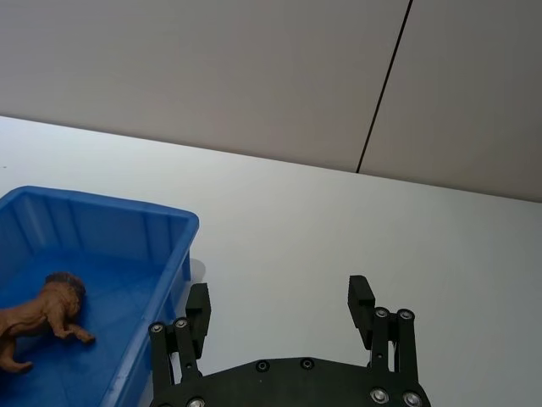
- I'd like the distance from the camera to the spot at pixel <452, 220>. Roughly is fine.
- Maybe 49 cm.
- Estimate how far the spot at pixel <47, 235> lies from the spot at pixel <352, 33> in the physical scene. Roughly is fine.
- Straight line: 44 cm.
- From the camera, how far is the spot at pixel <352, 33>? Roughly is fine.
- It's 44 cm away.
- How long would a straight line from the spot at pixel <487, 252> to the spot at pixel <19, 270> be? Roughly is fine.
- Straight line: 54 cm.
- Less than 30 cm between the lens and the spot at pixel <487, 252>?
- No.
- Estimate the true distance between the spot at pixel <21, 385> and the spot at pixel <36, 227>. Roughly is fine.
- ~15 cm
- I want the depth gap: how far behind the spot at pixel <21, 385> is the spot at pixel <47, 235>? Roughly is fine.
- by 9 cm
